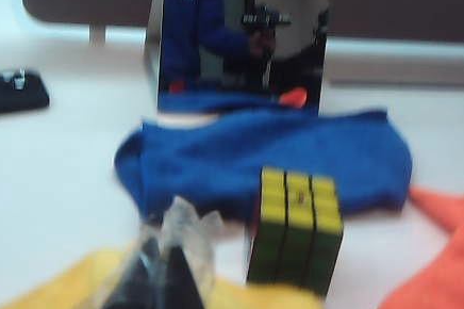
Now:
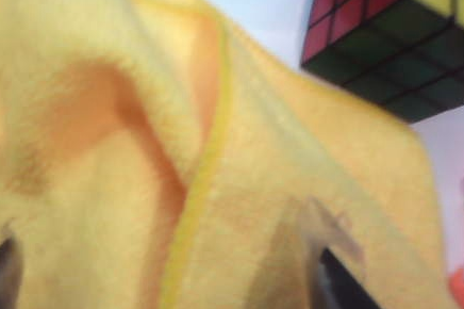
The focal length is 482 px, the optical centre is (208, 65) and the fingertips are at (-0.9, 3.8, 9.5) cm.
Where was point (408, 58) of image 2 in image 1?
[286, 251]
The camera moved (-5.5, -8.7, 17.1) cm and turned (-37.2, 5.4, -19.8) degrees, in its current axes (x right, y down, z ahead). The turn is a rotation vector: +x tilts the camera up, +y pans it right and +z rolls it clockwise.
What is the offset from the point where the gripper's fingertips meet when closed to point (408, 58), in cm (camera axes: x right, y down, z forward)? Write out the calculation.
Same point in image 1: (286, 251)
Lens distortion: small
Without the rotation = (286, 251) rotated by (37.2, -5.4, 19.8) degrees = (227, -61)
Shift in x = 227 - 408 = -181 px
Pixels from centre = 227 - 208 = 19 px
Depth = (focal length * move right - pixels from centre * move ahead) / shift = (482 * (-5.5) - 19 * 17.1) / (-181) = (-2651 - 324.9) / (-181) = -2975.9 / (-181) = 16.4 cm
Right of the camera = (x - centre x) * depth / focal length = (408 - 208) * 16.4 / 482 = 6.8 cm
Down from the camera = (y - centre y) * depth / focal length = (58 - 65) * 16.4 / 482 = -0.2 cm
From the fingertips = (right, down, depth) - fingertips = (6.8, -0.2, 16.4) - (-0.9, 3.8, 9.5) = (7.7, -4.0, 6.9) cm
Between the fingers? no
